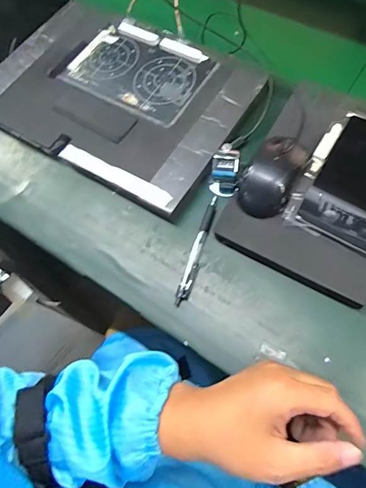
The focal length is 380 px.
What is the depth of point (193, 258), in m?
0.456
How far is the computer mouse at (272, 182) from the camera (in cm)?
45.9
